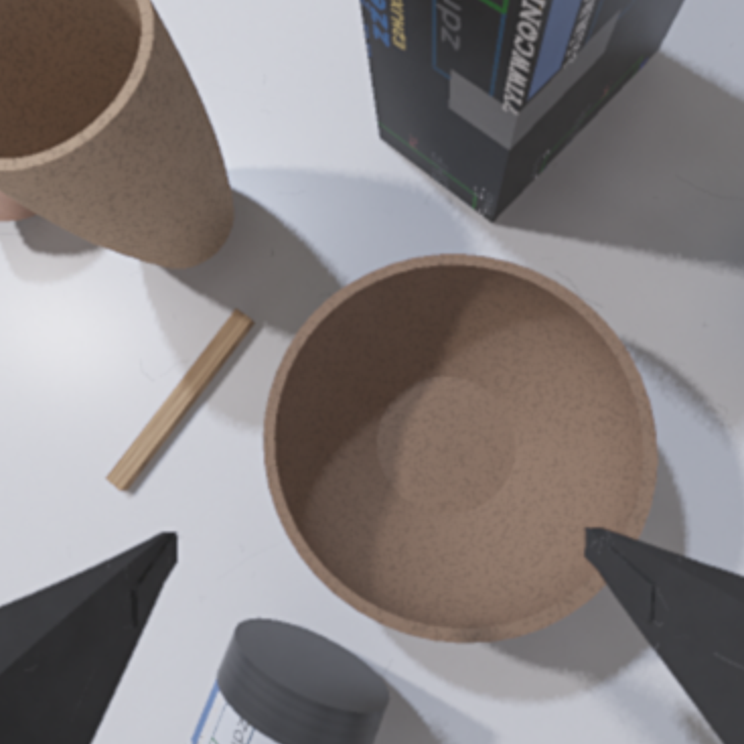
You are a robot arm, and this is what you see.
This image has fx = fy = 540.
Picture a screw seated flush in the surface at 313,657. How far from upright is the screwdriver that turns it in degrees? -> 90
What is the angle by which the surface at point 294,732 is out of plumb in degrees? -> 79
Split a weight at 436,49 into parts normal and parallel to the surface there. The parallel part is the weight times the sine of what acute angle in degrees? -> 90
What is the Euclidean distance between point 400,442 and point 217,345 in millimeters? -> 94
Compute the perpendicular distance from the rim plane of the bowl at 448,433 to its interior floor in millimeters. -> 45
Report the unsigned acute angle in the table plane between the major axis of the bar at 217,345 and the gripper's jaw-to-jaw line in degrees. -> 53
